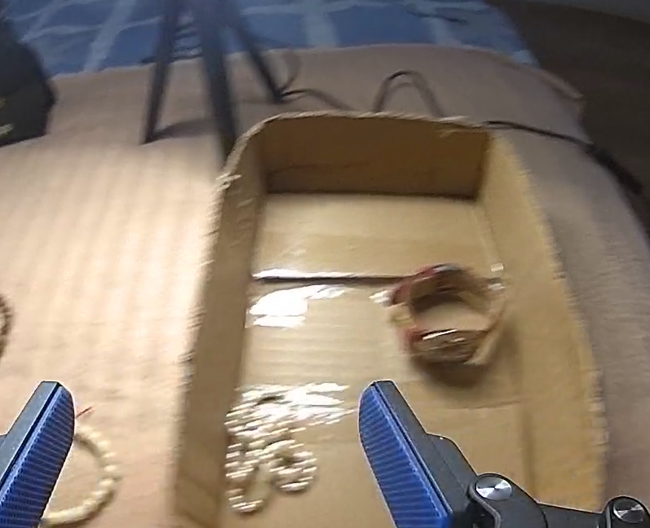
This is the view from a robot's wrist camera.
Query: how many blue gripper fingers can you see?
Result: there are two blue gripper fingers.
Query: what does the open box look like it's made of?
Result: brown cardboard
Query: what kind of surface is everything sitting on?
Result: it's all on a surface covered with a tan or beige cloth.
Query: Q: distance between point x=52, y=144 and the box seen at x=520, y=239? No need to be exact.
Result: approx. 16 in
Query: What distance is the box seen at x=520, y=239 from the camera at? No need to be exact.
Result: approx. 11 in
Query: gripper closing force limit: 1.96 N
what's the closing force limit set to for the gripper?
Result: the gripper closing force limit is 1.96 N.
